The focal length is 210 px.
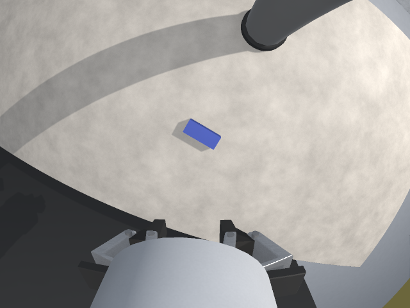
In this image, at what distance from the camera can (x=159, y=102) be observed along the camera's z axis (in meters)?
0.382

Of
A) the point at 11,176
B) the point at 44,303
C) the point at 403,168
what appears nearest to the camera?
the point at 44,303

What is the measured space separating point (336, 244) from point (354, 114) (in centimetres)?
36.9

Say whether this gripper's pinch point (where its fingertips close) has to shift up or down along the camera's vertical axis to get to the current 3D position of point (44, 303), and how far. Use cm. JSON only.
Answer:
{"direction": "down", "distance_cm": 33.6}

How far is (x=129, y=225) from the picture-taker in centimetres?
77.9

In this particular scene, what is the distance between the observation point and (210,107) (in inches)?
15.08

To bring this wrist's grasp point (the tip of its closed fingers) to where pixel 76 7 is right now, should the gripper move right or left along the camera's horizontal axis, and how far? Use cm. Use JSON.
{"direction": "left", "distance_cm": 28.5}

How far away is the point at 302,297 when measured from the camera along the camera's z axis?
66.2cm

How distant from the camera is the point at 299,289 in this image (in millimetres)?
703

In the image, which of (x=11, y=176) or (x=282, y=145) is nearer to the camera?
(x=282, y=145)

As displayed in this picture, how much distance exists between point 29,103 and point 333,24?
742 mm

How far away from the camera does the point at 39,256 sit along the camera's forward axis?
0.439m

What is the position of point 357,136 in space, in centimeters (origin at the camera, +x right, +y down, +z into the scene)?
(35.3, -3.9, 38.8)

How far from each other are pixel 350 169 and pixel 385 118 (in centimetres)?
16.7

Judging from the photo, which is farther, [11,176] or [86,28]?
[11,176]

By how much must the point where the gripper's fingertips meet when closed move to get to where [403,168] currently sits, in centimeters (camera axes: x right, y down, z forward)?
(59.4, -1.0, 26.9)

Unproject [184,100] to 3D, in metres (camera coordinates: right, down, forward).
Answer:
(-0.038, -0.102, 0.380)

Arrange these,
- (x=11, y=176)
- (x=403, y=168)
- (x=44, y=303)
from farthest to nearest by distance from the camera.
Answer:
1. (x=11, y=176)
2. (x=403, y=168)
3. (x=44, y=303)

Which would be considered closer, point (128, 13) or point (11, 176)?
point (128, 13)

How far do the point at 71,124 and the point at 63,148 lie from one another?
6.5 cm

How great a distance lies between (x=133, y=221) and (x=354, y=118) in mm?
862

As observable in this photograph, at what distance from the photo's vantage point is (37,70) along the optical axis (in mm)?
361

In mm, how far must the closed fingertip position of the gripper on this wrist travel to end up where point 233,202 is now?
312

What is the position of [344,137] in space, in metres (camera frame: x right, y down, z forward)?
(0.313, -0.037, 0.390)

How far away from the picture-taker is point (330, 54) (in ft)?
1.121

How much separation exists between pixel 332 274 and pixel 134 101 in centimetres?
254.1

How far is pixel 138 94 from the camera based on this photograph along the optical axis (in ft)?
1.243
